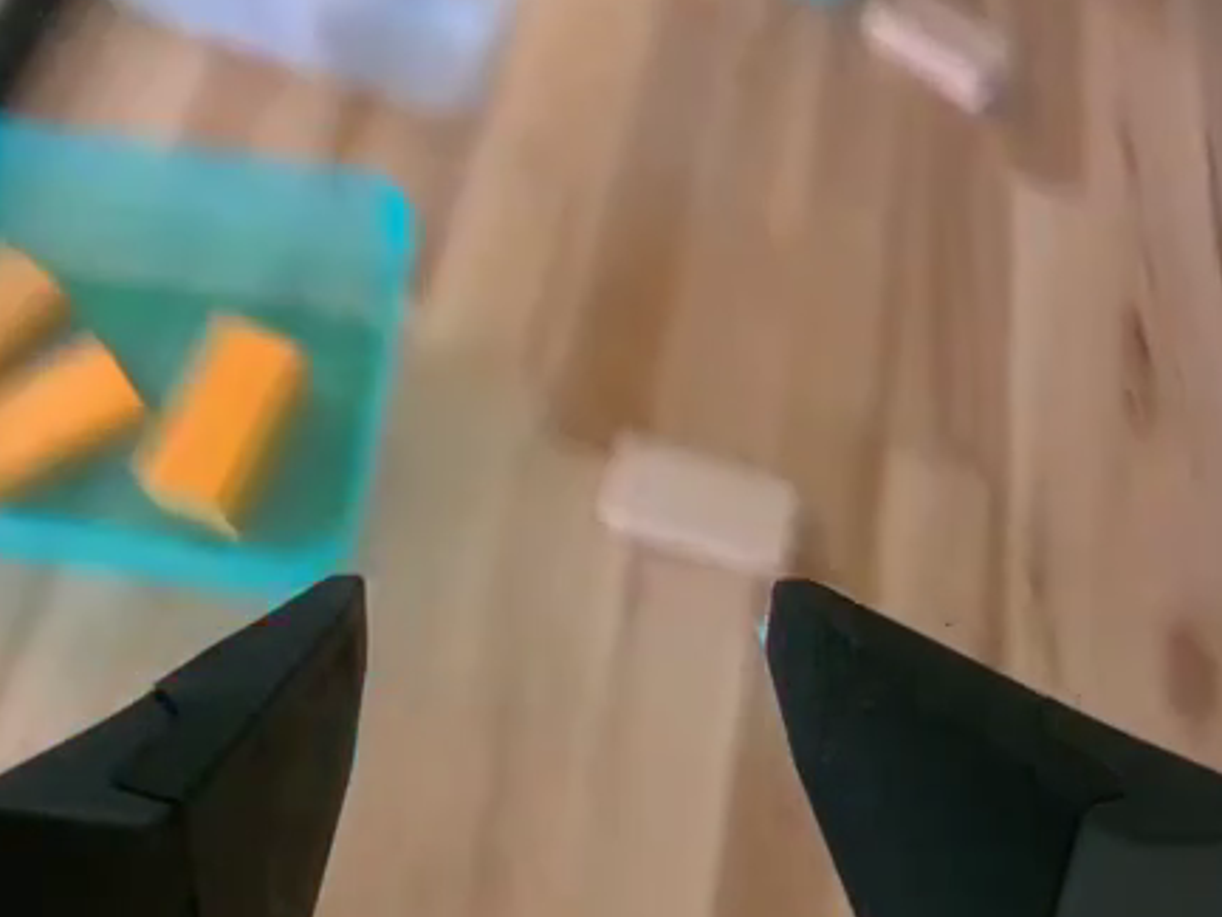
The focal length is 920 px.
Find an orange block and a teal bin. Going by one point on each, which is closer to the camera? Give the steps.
Orange block: pixel (207, 455), depth: about 28.0 cm
Teal bin: pixel (176, 235), depth: about 32.1 cm
Comparison: 28.0 < 32.1
Closer to the camera: orange block
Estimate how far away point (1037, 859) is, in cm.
6.4
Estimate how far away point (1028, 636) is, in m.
0.31
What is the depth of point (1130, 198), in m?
0.39
